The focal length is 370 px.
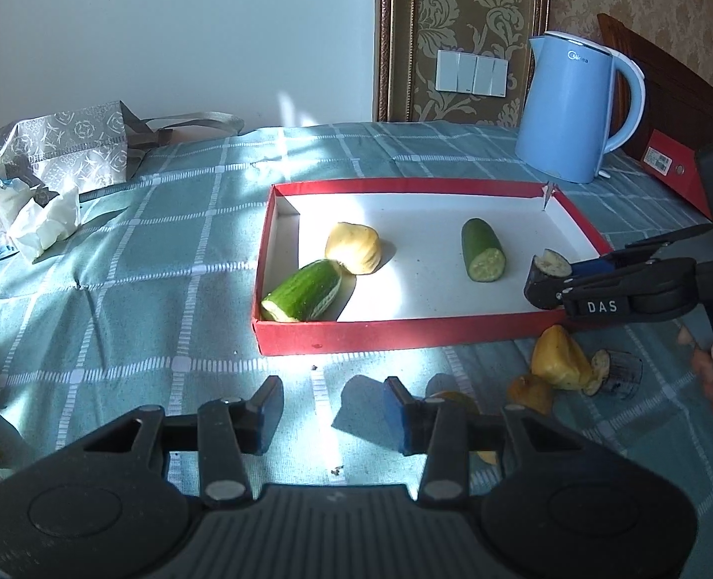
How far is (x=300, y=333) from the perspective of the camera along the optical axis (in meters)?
0.22

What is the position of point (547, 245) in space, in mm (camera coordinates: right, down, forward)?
(198, -45, 347)

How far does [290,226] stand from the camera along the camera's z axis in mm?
348

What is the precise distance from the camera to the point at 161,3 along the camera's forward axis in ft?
1.56

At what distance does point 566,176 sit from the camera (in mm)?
497

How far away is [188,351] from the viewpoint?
0.754 ft

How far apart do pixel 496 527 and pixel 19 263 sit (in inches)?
19.13

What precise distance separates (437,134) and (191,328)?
0.53m

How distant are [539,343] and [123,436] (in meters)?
0.25

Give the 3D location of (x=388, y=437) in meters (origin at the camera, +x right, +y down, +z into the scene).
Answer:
(0.019, 0.083, 0.198)

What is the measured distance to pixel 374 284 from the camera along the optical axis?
29.1 cm

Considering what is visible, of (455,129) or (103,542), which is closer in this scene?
(103,542)

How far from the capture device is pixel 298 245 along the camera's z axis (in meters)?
0.33

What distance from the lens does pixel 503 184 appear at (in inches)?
14.86

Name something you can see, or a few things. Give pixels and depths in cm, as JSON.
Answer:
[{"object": "blue kettle", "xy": [571, 110], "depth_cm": 44.7}, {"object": "dark-skinned cut stub", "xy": [552, 265], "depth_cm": 26.2}, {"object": "red-rimmed white tray", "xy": [396, 333], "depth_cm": 22.9}]

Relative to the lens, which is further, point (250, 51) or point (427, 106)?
point (427, 106)

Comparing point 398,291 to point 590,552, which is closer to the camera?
point 590,552

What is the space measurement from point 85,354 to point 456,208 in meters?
0.37
